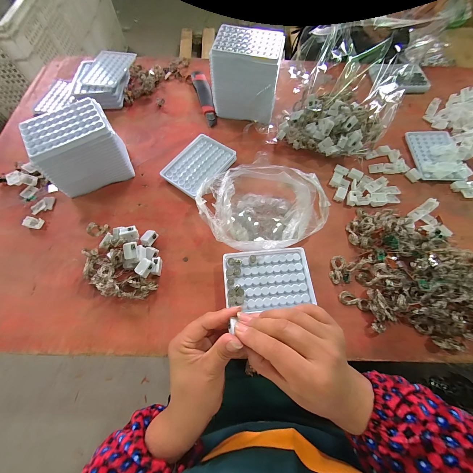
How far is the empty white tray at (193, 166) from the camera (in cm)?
45.1
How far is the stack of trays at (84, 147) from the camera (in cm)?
40.9
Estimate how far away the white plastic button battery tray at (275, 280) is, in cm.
33.9
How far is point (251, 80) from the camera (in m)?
0.409
